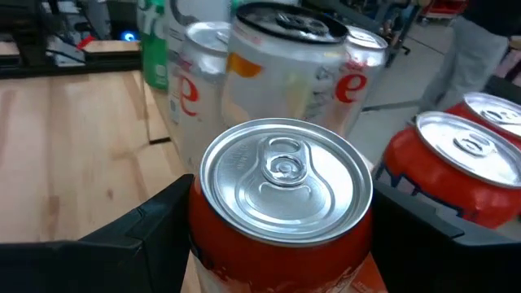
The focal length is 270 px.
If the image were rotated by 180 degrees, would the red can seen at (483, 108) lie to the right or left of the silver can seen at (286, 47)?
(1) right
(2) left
(2) left
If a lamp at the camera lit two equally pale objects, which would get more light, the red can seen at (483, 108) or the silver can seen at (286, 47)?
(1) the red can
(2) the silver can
(2) the silver can
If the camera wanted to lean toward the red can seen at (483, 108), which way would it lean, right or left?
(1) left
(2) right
(2) right
